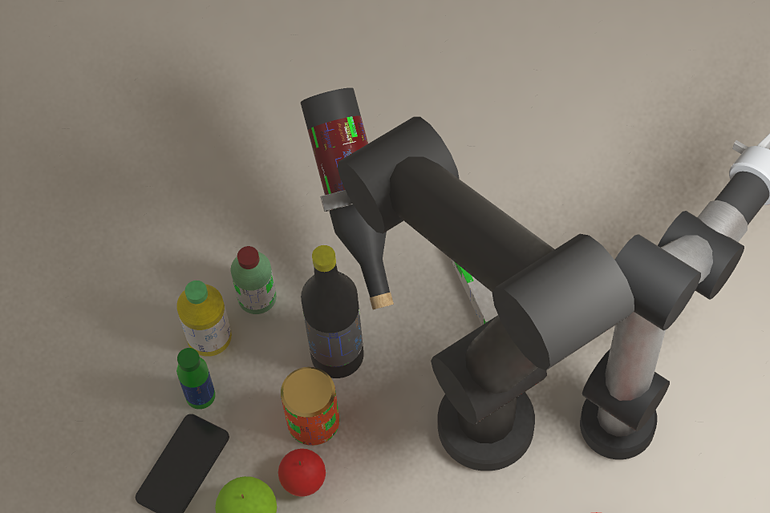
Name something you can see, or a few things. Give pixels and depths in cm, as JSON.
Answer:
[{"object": "phone", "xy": [182, 466], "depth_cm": 232.9}]

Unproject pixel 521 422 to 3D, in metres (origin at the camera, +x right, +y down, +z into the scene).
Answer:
(0.188, 0.229, 2.314)

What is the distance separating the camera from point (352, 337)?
2.301m

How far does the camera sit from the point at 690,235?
2088 millimetres

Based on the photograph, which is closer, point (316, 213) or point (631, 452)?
point (631, 452)

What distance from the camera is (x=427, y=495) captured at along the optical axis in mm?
2306

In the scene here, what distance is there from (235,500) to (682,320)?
69.4 cm

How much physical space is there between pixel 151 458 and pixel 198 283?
258 mm

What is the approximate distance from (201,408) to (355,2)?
28.97 inches

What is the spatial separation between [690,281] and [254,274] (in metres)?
0.689

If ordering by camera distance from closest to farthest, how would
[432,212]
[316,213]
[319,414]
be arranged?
[432,212], [319,414], [316,213]

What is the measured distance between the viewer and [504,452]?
2.295m

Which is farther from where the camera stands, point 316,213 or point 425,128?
point 316,213

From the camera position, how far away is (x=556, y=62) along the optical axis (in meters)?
2.635

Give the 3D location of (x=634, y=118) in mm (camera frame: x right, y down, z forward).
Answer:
(382, -212, 2582)

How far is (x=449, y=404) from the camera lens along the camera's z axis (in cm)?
233.1

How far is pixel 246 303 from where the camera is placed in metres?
2.419

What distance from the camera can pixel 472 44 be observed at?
2.657 metres
